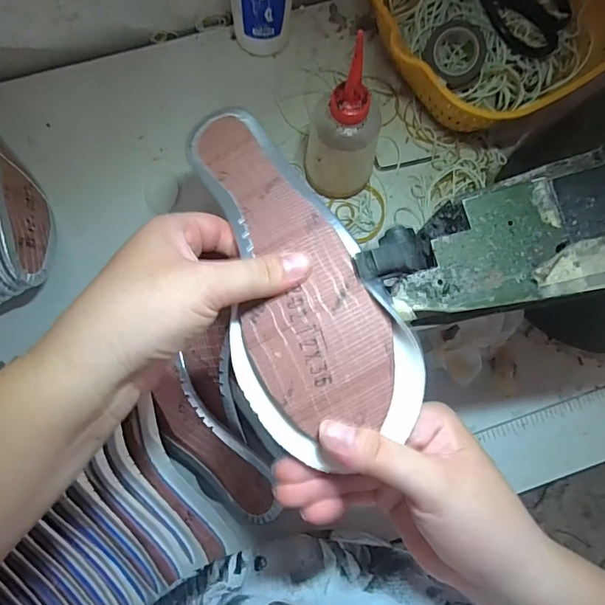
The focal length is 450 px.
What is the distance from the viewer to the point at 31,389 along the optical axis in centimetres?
17.9

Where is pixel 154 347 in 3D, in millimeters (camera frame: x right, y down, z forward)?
(-64, 20, 195)

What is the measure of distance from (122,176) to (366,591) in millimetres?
398

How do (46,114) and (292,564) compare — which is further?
(46,114)

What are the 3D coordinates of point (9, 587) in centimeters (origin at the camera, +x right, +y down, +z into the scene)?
(-21.5, 21.0, 33.3)

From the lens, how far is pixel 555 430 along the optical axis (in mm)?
423

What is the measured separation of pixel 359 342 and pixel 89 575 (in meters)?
0.299

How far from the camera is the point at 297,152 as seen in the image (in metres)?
0.440

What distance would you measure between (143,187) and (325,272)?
0.874 feet

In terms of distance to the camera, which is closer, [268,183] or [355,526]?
[268,183]

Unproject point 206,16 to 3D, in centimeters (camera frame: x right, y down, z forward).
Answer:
(-9.5, -28.3, 44.7)

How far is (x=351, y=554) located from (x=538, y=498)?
3.425 feet

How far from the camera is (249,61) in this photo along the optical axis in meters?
0.452

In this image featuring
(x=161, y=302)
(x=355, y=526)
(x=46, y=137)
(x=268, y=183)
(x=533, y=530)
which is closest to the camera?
(x=161, y=302)

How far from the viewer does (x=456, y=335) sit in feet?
1.342

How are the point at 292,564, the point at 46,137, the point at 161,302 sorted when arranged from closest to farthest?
the point at 161,302 → the point at 292,564 → the point at 46,137

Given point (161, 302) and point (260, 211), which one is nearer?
point (161, 302)

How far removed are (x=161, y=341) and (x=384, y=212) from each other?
30.2cm

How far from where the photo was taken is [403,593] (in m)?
0.281

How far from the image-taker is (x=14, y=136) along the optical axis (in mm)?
418

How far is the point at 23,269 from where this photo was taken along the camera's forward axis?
35.4 centimetres

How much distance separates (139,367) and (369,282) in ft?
0.394

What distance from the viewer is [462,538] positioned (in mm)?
209
